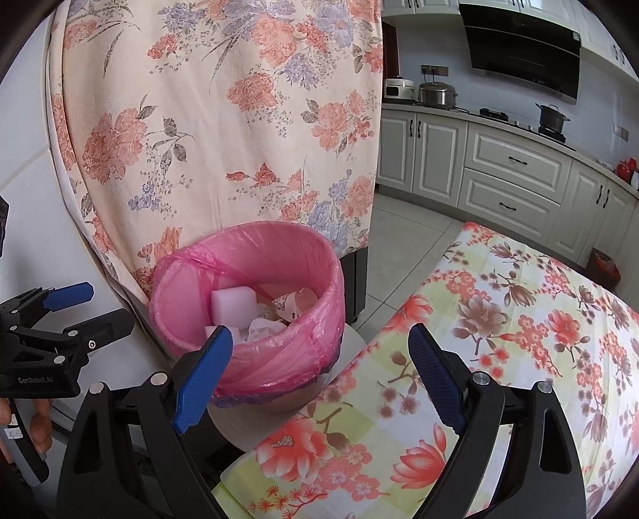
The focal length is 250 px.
* **depth gap the spot at pixel (x=429, y=314) vs the spot at pixel (x=406, y=444) (centimeters):** 11.9
* **estimated 3D distance, the spot at pixel (x=394, y=89) to the spot at pixel (x=122, y=262) (centimeters):** 205.8
* **depth margin the spot at pixel (x=122, y=262) over the spot at pixel (x=154, y=388) (centimeters):** 20.8
* **nearer the camera, the spot at pixel (x=394, y=89) or the spot at pixel (x=284, y=138):** spot at pixel (x=284, y=138)
* **range to the spot at pixel (x=425, y=177) (centimeters):** 163.0
* **dist the spot at pixel (x=284, y=138) to the spot at pixel (x=425, y=177) (centimeters):** 154.8
